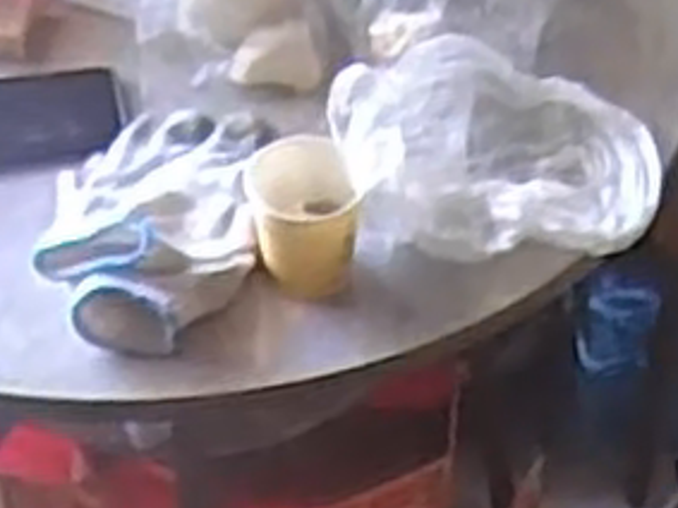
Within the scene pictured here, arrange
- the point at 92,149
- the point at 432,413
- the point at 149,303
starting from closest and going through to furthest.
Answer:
the point at 149,303 < the point at 92,149 < the point at 432,413

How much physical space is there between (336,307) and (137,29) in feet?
0.839

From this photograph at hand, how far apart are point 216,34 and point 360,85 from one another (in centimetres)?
14.1

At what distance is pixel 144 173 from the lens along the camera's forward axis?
1026 millimetres

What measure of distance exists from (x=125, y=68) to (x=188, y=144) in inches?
4.39

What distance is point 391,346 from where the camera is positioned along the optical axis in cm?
96.1

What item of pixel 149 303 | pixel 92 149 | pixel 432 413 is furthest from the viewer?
pixel 432 413

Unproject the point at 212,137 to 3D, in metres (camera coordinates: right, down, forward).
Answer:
(-0.080, -0.073, 1.062)

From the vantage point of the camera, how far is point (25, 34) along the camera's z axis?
1.126m

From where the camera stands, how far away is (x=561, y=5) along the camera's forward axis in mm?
1203

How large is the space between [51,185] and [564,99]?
12.84 inches

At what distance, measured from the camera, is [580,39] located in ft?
3.831

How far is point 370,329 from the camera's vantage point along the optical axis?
977 millimetres

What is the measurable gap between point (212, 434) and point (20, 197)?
0.941ft

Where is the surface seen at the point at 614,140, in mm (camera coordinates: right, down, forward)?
(175, -72, 1047)

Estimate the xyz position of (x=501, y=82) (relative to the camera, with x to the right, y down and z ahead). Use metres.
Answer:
(0.105, -0.110, 1.065)

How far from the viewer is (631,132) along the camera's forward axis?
3.423 feet

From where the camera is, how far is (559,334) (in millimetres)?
1719

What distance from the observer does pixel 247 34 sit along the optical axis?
112.1 cm

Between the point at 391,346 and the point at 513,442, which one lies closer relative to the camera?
the point at 391,346

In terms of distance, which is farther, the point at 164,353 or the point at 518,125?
the point at 518,125

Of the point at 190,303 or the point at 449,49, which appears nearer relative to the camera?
the point at 190,303

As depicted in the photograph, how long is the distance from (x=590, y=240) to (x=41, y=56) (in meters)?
0.402
